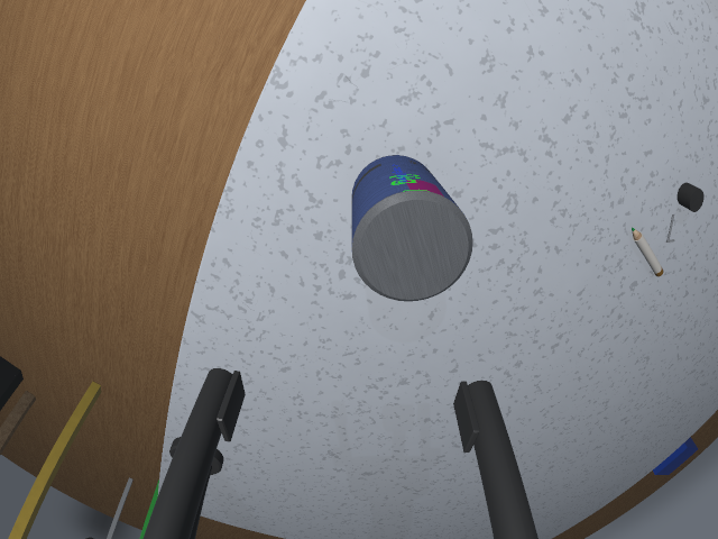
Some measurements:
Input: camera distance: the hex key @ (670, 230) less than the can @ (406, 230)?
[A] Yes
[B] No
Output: [B]
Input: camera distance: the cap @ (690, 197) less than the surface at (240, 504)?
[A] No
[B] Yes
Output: [B]
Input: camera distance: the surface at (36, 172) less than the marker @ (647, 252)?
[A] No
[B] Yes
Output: [A]
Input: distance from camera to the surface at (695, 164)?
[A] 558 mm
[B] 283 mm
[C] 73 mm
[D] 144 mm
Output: [B]
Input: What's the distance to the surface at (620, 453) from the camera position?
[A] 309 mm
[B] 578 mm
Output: [B]
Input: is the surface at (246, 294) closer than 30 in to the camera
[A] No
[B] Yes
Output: [B]
